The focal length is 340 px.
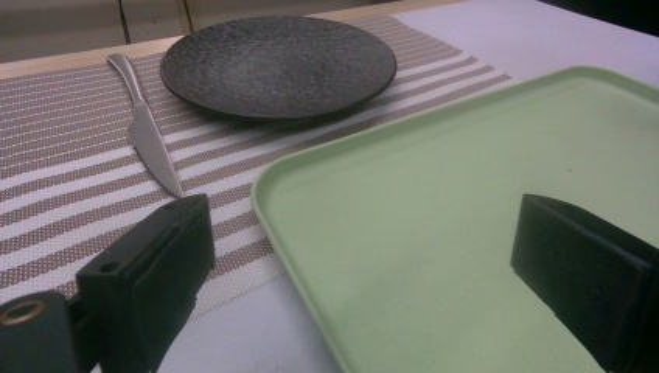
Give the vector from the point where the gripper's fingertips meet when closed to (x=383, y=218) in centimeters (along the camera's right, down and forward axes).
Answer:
(2.2, 1.1, 8.9)

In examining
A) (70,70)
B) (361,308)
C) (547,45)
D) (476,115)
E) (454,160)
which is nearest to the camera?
(361,308)

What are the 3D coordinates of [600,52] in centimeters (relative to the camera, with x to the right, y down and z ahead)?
(33.1, -16.5, 40.9)

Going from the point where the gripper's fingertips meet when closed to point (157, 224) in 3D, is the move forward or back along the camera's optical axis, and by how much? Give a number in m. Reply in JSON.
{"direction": "back", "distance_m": 0.038}

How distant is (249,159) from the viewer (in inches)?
9.37

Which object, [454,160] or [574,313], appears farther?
[454,160]

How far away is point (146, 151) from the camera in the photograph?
0.777ft

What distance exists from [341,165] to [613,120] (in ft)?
0.832

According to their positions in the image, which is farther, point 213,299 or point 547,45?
point 547,45

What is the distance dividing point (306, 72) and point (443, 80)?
135mm

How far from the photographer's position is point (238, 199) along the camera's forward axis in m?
0.211

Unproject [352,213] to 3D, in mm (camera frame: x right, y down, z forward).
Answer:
(13, 16, 204)

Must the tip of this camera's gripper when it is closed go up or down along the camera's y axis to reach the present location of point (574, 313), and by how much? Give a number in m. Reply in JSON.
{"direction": "down", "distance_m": 0.021}

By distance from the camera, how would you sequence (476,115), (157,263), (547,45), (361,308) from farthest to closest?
(547,45)
(476,115)
(361,308)
(157,263)

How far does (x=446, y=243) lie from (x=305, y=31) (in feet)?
0.898

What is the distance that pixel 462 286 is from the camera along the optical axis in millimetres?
174

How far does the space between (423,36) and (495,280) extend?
33.2 centimetres

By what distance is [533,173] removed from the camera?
0.238 m

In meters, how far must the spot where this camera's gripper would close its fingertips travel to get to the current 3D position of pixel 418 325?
0.081

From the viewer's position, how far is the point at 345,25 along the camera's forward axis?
36.4cm

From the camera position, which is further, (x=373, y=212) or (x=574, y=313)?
(x=373, y=212)

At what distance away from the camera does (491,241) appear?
194 millimetres

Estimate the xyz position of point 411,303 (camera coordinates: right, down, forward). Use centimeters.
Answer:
(4.0, 5.8, 16.7)

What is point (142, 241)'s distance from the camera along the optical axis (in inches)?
2.69

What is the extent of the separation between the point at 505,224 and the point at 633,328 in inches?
5.89

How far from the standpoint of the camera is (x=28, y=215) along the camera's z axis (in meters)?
0.194

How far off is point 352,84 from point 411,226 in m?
0.148
